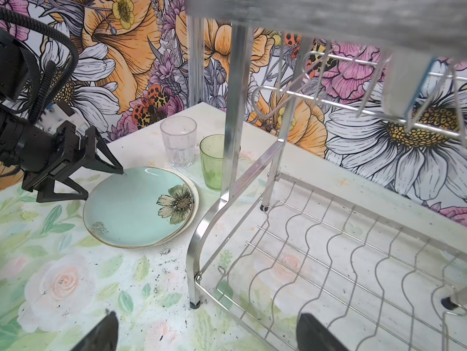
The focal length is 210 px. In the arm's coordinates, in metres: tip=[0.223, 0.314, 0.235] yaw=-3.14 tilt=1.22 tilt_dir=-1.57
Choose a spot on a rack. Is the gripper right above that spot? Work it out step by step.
Rack: at (235, 99)
Spot straight below the gripper: below the picture
Gap right in the picture ≈ 0.024 m
Gap up in the picture ≈ 0.153 m
Picture right, in the arm's axes = (cos(yaw), sin(yaw)) = (cos(-3.14), sin(-3.14)) = (-1.000, -0.002)
Picture up, in the arm's axes = (-sin(yaw), cos(yaw)) = (0.002, -1.000)
Move = gap right · picture right + gap up · picture up = 0.024 · (-1.000, -0.002) + 0.153 · (0.002, -1.000) = (-0.024, -0.153) m
Goal = tip + move = (0.223, 0.314) + (-0.024, -0.153) = (0.199, 0.161) m
Distance to move = √((-0.024)² + (-0.153)²) = 0.155 m
Lined up (within 0.02 m)? 0.155 ≥ 0.02, so no
